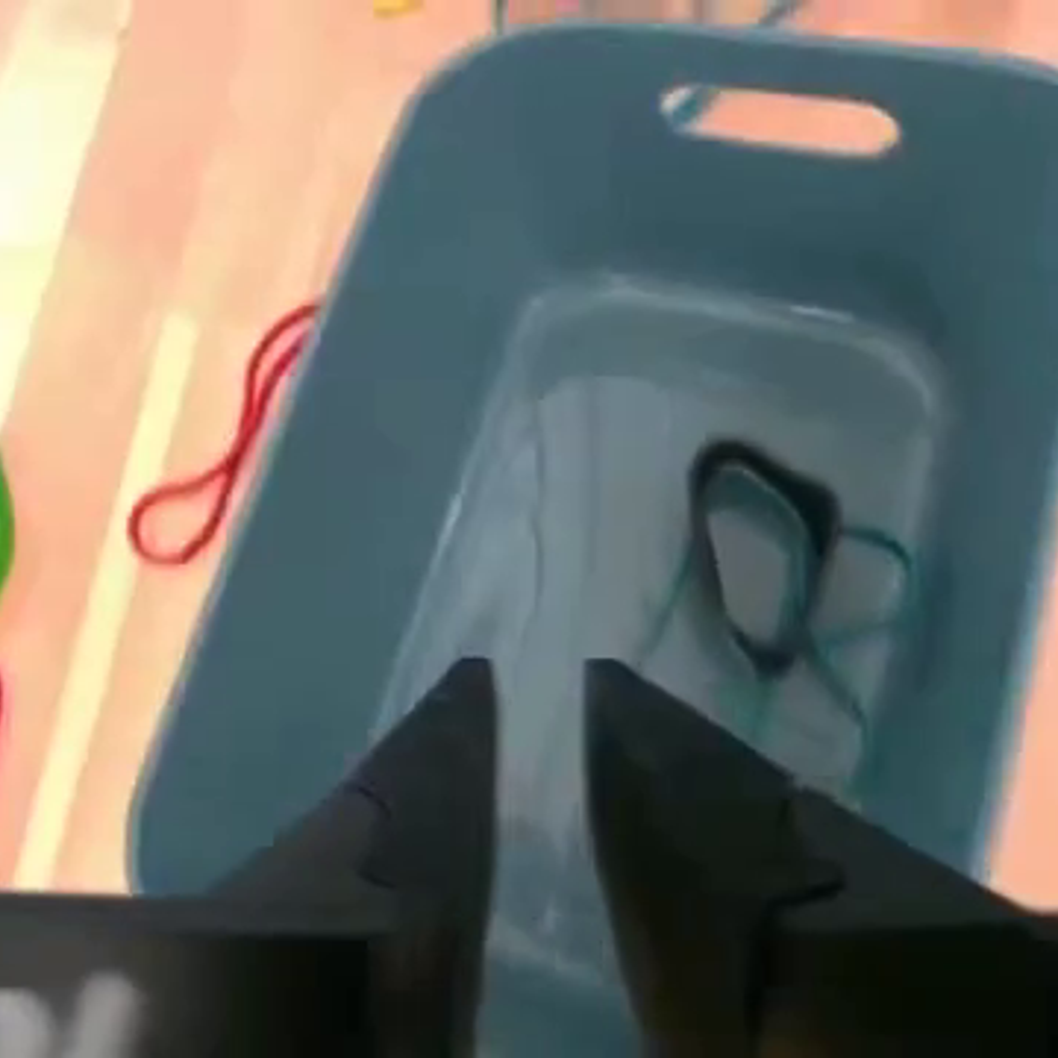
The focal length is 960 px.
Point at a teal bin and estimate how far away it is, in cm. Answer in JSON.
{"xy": [633, 289], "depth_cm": 25.2}
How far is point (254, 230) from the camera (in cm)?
29.8
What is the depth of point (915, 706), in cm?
20.8
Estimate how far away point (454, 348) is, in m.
0.235
